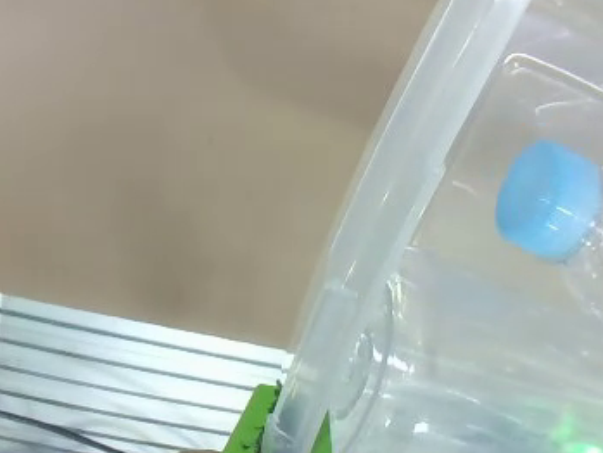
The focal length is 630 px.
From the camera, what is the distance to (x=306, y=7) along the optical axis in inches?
11.40

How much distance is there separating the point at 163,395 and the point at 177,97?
0.336 m

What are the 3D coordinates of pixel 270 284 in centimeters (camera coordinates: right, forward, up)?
(-1.7, 35.1, -3.2)

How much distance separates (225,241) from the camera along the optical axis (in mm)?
335

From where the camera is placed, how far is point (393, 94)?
315mm

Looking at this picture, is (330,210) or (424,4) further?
(330,210)

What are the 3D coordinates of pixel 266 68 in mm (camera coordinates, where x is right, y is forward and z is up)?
(-16, 299, 77)

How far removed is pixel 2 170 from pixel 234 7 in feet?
0.467

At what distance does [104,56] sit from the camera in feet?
0.925

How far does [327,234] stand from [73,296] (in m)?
0.146

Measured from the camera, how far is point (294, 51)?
298mm

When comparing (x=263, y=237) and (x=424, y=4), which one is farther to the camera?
(x=263, y=237)

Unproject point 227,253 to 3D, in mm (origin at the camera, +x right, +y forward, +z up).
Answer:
(-40, 338, -14)

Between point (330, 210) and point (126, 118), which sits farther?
point (330, 210)

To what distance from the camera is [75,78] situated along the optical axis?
0.931ft

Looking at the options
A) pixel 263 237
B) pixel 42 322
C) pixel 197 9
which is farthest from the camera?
pixel 42 322

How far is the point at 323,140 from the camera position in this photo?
320 mm

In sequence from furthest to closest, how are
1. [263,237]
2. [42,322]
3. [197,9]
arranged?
[42,322], [263,237], [197,9]

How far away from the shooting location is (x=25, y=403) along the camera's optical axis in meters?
0.519

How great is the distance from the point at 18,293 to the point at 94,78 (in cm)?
13.1

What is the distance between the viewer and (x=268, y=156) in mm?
318

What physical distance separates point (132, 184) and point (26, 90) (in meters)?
0.072

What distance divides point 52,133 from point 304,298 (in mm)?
166
